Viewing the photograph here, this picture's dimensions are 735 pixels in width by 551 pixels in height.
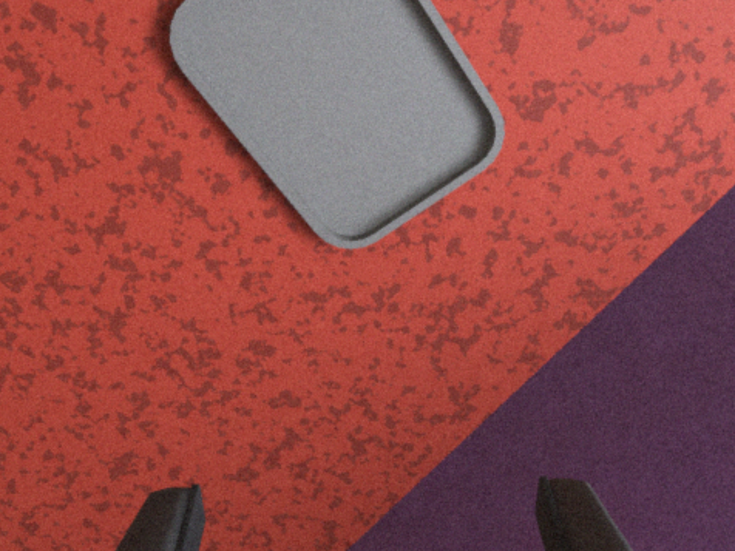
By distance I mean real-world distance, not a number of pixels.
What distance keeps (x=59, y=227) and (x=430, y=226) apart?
0.214 meters

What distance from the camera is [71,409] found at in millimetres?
493

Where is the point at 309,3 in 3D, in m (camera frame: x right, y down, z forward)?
(-0.029, -0.137, 0.382)

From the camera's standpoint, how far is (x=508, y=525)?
891mm

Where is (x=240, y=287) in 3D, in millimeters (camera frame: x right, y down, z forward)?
(-77, 8, 457)

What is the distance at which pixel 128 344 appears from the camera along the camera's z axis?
47.3cm

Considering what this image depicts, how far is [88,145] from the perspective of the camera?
0.415 meters

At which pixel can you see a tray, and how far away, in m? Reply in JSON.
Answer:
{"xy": [338, 77], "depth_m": 0.399}

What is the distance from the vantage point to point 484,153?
0.419 metres

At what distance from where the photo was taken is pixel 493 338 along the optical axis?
47.9cm

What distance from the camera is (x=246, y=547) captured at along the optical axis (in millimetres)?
554

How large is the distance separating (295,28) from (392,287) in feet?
0.528

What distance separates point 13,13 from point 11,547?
0.377m

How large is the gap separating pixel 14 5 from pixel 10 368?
22.2 centimetres

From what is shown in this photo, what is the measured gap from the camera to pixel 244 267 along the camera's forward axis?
451 mm
